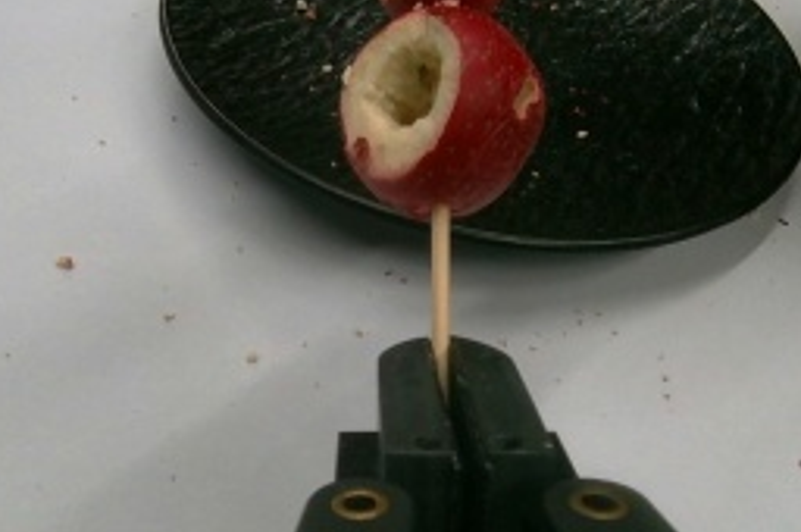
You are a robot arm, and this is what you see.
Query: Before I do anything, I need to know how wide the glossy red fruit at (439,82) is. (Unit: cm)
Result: My estimate is 2.7 cm.
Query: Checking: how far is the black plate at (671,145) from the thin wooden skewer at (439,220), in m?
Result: Roughly 0.143 m in a straight line.
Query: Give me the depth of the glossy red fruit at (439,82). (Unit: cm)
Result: Depth: 8.9 cm.
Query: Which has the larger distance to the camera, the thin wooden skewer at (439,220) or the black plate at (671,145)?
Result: The black plate, by depth.
